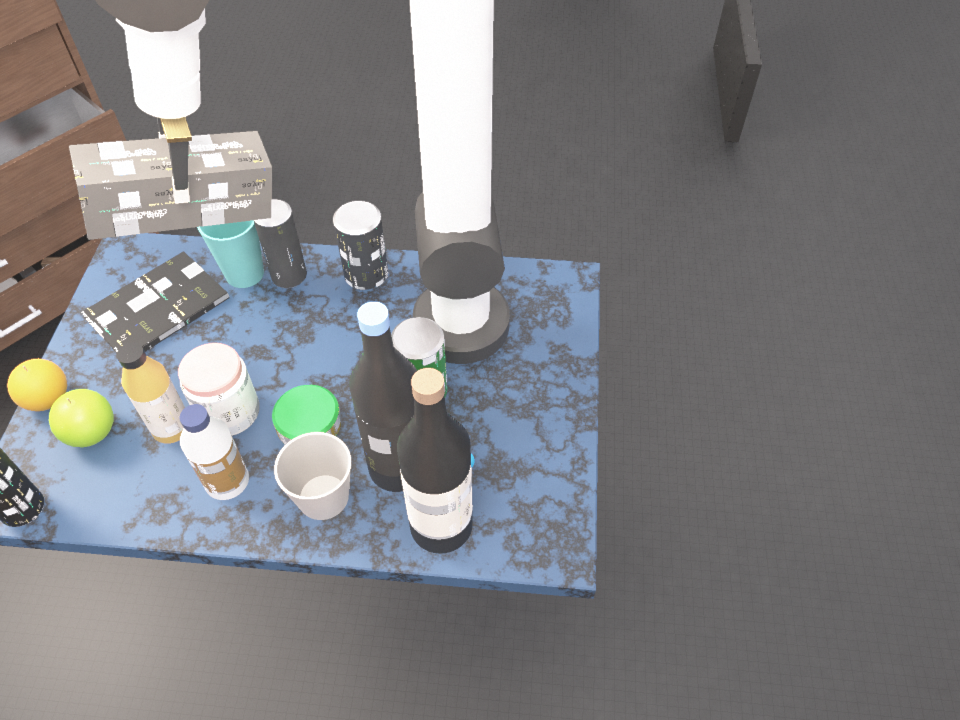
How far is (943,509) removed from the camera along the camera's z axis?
1.736 m

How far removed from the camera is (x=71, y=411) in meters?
1.034

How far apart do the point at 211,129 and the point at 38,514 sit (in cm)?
172.0

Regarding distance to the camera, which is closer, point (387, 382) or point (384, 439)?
point (387, 382)

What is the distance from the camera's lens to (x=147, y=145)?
91.2cm

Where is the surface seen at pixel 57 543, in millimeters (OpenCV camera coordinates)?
(-507, 220, 1007)

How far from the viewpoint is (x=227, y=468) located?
0.989 metres

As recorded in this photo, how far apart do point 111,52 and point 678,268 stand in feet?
6.393

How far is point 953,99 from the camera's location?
2548mm

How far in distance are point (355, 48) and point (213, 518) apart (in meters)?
2.085

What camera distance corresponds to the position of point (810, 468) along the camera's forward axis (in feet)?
5.889

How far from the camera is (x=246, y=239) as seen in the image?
1.164 metres

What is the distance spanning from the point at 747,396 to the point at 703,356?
5.52 inches

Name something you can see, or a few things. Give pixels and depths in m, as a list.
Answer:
- bottle (381,396): 0.882 m

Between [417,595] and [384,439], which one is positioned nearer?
[384,439]

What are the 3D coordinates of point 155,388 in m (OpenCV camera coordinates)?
(-0.386, 0.034, 0.998)

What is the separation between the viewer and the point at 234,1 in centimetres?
288.9

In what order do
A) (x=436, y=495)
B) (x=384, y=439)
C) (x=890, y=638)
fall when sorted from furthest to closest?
(x=890, y=638) → (x=384, y=439) → (x=436, y=495)
